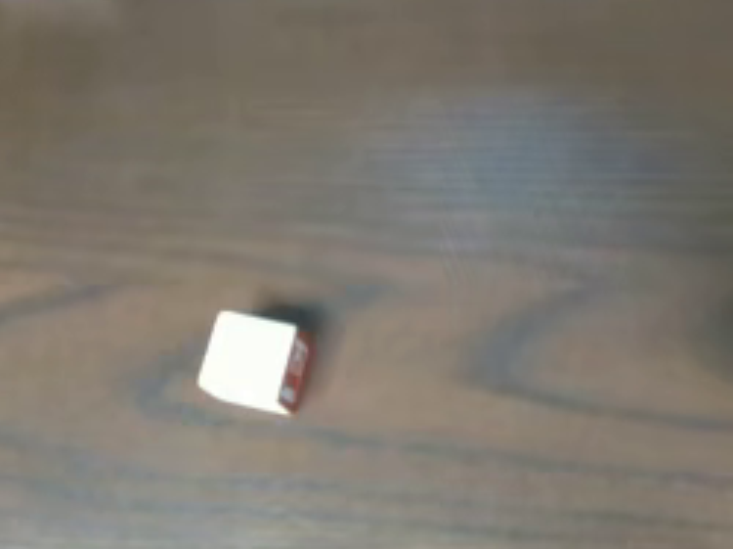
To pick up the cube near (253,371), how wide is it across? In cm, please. 3.8 centimeters
